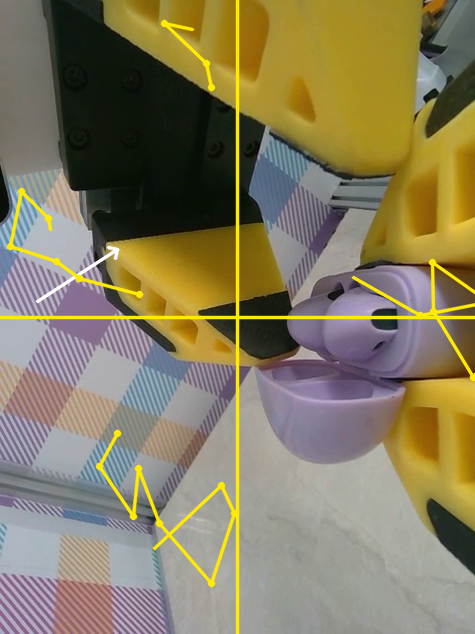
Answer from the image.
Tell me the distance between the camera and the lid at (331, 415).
Measured from the camera, the lid at (331, 415) is 2.5 inches away.
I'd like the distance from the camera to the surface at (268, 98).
The distance between the lens and the surface at (268, 98) is 2.5 inches.
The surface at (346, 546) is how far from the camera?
The surface at (346, 546) has a depth from the camera of 16.3 inches.
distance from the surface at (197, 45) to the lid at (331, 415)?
As the crow flies, the surface at (197, 45) to the lid at (331, 415) is 2.6 inches.
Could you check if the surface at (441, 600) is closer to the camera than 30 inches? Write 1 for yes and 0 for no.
1
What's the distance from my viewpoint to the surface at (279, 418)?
From the look of it, the surface at (279, 418) is 2.8 inches from the camera.
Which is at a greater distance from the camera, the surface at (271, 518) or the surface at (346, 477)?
From the camera's viewpoint, the farther of the surface at (271, 518) and the surface at (346, 477) is the surface at (271, 518).
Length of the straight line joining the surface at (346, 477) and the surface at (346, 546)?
The surface at (346, 477) and the surface at (346, 546) are 2.8 inches apart.
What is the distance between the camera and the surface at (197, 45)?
The distance from the camera to the surface at (197, 45) comes out to 2.6 inches.
